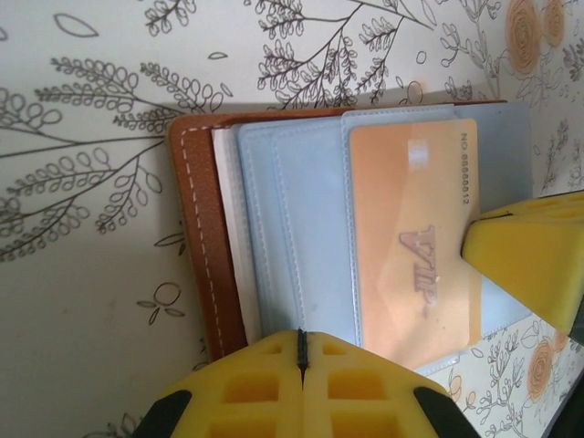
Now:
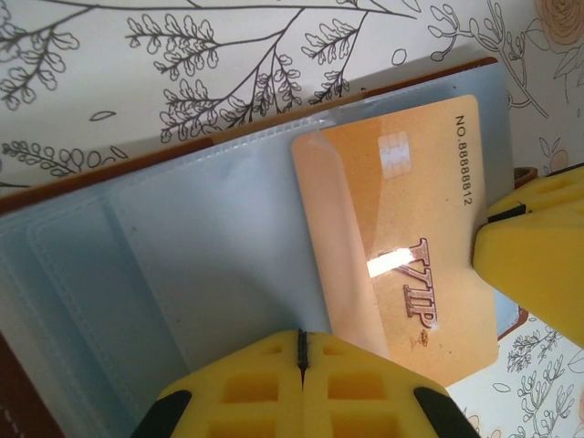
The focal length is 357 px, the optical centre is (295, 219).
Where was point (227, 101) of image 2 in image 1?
[306, 65]
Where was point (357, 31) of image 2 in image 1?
[395, 30]
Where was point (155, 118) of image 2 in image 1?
[255, 67]
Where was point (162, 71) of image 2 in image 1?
[264, 29]
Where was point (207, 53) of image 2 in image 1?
[296, 22]
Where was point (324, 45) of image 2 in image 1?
[374, 36]
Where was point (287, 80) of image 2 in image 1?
[348, 58]
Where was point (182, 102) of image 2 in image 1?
[276, 58]
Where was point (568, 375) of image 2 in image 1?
[521, 349]
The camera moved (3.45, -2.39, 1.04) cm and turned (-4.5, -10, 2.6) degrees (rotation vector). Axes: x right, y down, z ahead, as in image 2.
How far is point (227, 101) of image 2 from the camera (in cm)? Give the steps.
Same point in image 1: (306, 65)
Lens distortion: small
Corrected for the turn = (306, 65) rotated by (4.5, 10, -2.6) degrees = (363, 25)
Parallax in x = 363 - 227 = 136 px
Pixels from centre = 363 - 295 = 68 px
Depth = (focal length · move right - pixels from centre · move ahead) / parallax = (357 · 3.45 - 68 · 1.04) / 136 = (1231.65 - 70.72) / 136 = 1160.93 / 136 = 8.5 cm
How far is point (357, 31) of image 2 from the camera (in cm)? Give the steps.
Same point in image 1: (395, 30)
Lens distortion: small
Corrected for the turn = (395, 30) rotated by (4.5, 10, -2.6) degrees = (463, -29)
Parallax in x = 463 - 357 = 106 px
Pixels from centre = 463 - 295 = 168 px
Depth = (focal length · move right - pixels from centre · move ahead) / parallax = (357 · 3.45 - 168 · 1.04) / 106 = (1231.65 - 174.72) / 106 = 1056.93 / 106 = 10.0 cm
